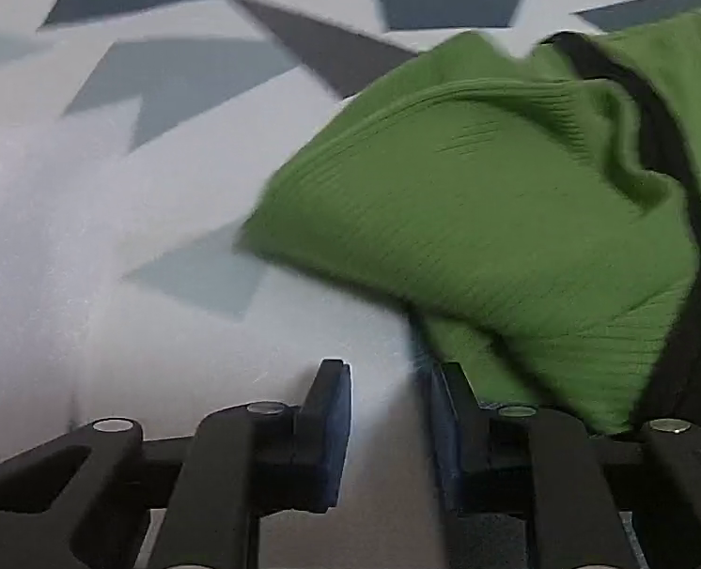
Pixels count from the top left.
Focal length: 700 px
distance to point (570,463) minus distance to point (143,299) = -12 cm
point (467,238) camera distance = 18 cm
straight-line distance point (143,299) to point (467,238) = 10 cm
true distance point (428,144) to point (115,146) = 13 cm
